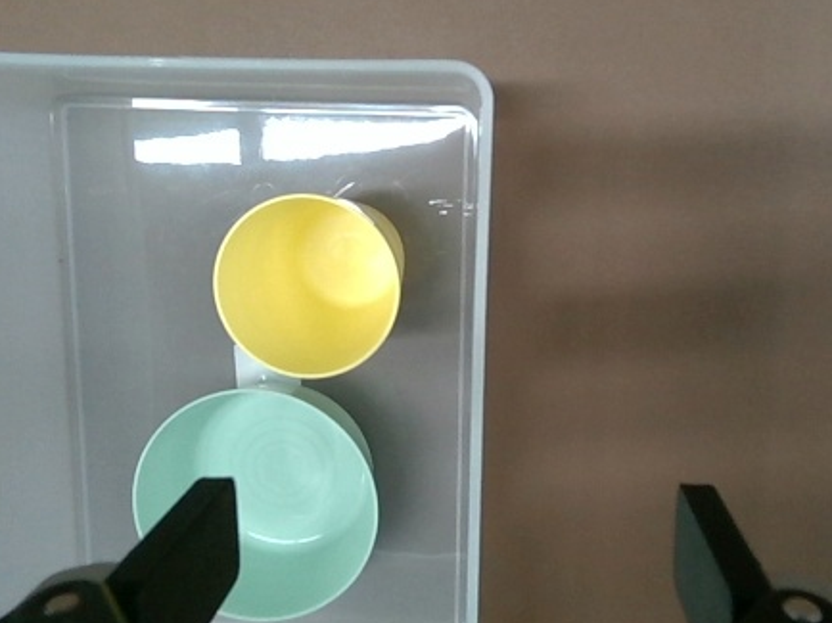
**Question:** Lining up with the yellow cup — what's the left/right and up/down move for the gripper?
**Answer:** left 0.088m, up 0.034m

**Question:** What's the approach distance from the fingertips to the yellow cup?
**Answer:** ~0.214m

